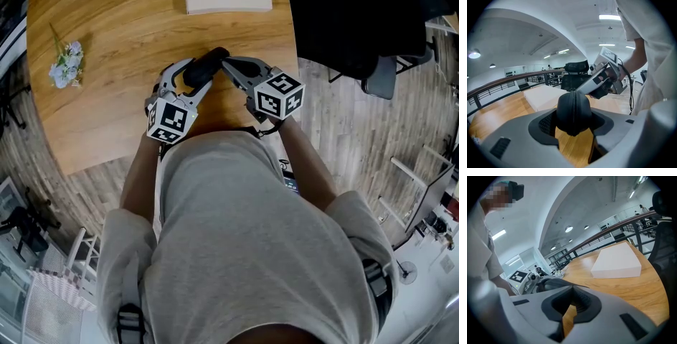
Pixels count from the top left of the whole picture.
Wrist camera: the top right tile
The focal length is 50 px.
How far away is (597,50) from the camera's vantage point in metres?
3.644

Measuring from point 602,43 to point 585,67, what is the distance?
4618 mm

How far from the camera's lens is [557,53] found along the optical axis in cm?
439.6

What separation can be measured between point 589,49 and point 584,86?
5.220 metres

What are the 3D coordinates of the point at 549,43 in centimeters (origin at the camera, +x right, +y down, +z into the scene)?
(-169.4, -312.1, 297.7)

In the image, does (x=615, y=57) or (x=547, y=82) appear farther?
(x=547, y=82)

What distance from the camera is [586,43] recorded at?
11.529ft

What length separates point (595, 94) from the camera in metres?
0.164

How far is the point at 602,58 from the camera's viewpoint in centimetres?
12.6

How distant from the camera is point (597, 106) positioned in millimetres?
271

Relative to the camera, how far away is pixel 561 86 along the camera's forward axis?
0.773 m

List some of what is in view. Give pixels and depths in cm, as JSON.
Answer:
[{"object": "rounded shell", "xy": [573, 111], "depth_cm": 7.9}, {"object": "closed zipper", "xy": [574, 104], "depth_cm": 8.7}]

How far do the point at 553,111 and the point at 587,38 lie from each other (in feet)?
15.228

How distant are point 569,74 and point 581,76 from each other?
19.7cm

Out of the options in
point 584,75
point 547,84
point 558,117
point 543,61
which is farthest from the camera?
point 543,61

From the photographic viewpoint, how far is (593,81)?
12.1 cm

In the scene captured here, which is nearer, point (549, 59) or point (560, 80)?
point (560, 80)

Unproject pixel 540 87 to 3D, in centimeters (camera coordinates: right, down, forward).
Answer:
(-31.8, 3.5, 44.9)
